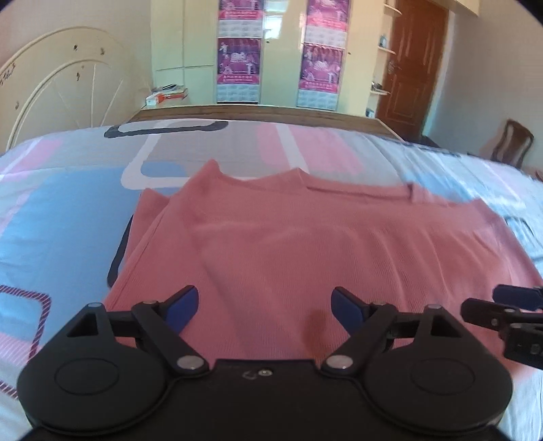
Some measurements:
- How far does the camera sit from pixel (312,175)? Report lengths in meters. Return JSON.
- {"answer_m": 0.327}
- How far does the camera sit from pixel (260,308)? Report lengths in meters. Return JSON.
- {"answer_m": 0.175}
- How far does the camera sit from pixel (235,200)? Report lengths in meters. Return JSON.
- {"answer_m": 0.263}
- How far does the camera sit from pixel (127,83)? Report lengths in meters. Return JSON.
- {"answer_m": 1.392}
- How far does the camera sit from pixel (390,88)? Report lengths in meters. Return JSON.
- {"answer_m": 2.492}
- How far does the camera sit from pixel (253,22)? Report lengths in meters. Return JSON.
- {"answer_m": 1.652}
